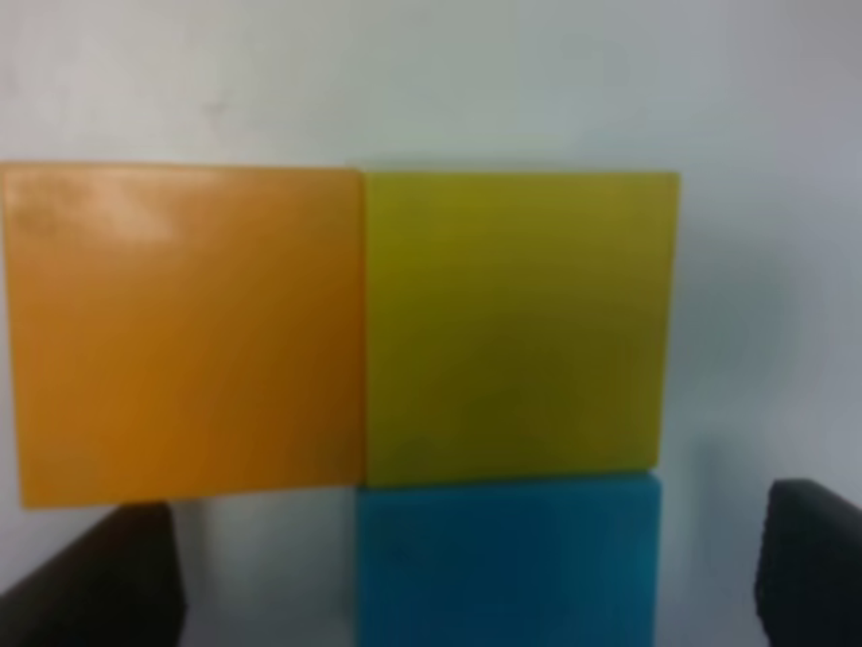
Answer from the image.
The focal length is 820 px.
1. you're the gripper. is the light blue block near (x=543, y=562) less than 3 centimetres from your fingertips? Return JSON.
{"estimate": true}
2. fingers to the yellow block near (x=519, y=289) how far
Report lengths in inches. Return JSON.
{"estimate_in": 1.5}
